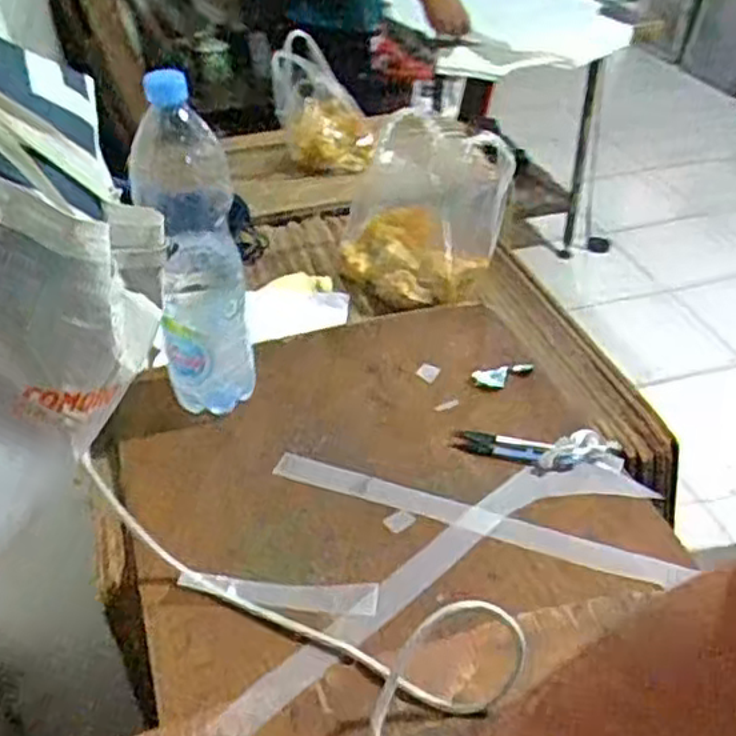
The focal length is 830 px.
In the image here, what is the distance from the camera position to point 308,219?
1252mm

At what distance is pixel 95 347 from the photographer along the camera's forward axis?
0.356 meters

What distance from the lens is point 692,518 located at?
186.4 centimetres

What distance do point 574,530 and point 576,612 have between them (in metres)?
0.093

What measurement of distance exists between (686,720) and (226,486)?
1.666 feet

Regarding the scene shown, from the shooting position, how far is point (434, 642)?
63.9cm

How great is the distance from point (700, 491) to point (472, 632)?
55.40 inches

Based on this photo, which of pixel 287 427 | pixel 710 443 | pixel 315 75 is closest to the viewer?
pixel 287 427

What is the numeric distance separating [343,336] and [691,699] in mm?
646

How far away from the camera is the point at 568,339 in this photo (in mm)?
972

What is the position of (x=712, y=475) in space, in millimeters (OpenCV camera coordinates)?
(780, 243, 1884)

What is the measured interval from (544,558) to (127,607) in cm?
36.0

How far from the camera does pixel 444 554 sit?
0.715 metres

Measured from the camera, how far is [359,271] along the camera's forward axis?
105.2 centimetres

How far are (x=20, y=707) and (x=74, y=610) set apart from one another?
0.573 feet

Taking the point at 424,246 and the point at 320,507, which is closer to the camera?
the point at 320,507

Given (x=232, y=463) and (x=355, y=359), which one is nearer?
(x=232, y=463)

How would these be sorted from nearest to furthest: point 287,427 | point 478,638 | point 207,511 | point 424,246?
point 478,638
point 207,511
point 287,427
point 424,246

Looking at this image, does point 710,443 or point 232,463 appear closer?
point 232,463

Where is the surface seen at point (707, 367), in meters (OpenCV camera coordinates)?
(0.931, -0.002, 2.282)

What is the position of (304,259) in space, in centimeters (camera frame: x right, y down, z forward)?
(-8.7, -15.0, 114.1)

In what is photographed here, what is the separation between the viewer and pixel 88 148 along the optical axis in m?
0.415

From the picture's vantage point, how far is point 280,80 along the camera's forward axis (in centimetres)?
129.9
